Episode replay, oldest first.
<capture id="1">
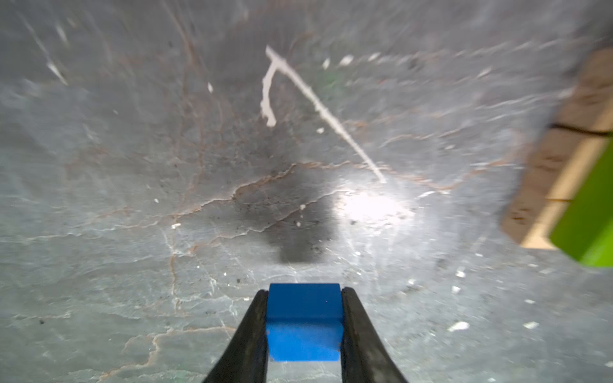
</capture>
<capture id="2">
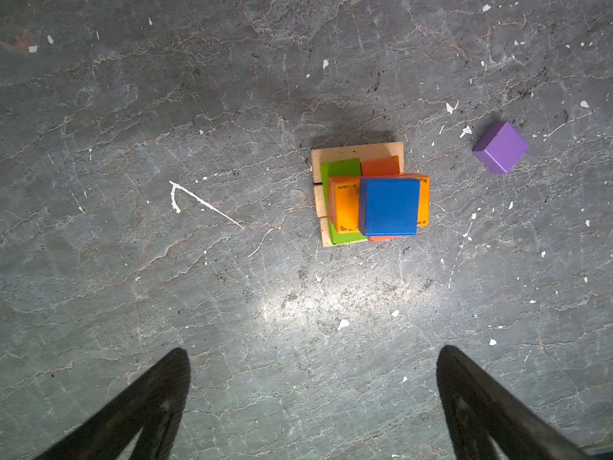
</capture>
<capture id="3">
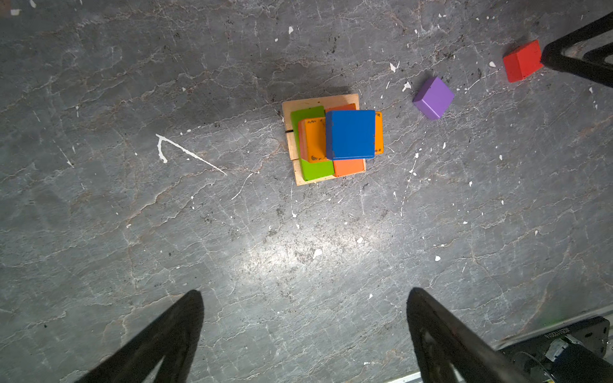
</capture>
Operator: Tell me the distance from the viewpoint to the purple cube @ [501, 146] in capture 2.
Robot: Roughly 207 millimeters.
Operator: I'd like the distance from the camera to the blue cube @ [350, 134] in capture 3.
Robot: Roughly 139 millimeters.
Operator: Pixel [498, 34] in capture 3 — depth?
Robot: Close to 245 millimeters.
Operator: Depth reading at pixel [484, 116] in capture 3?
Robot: I'd estimate 258 millimeters.
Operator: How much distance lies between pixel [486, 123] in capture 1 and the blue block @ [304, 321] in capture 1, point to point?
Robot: Around 103 millimeters.
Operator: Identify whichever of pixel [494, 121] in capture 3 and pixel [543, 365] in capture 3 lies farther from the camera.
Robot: It would be pixel [543, 365] in capture 3.
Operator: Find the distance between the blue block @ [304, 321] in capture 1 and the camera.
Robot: 77 millimeters.
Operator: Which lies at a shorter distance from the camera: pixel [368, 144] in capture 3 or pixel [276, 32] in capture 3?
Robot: It's pixel [368, 144] in capture 3.
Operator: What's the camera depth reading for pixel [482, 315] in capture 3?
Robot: I'd estimate 307 millimeters.
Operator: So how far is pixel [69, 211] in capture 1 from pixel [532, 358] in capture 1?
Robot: Estimated: 320 millimeters.
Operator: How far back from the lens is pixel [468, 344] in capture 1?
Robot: Its depth is about 159 millimeters.
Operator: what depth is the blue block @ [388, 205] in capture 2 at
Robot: The camera is 138 millimeters from the blue block @ [388, 205] in capture 2.
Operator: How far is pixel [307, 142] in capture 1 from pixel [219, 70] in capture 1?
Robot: Roughly 40 millimeters.
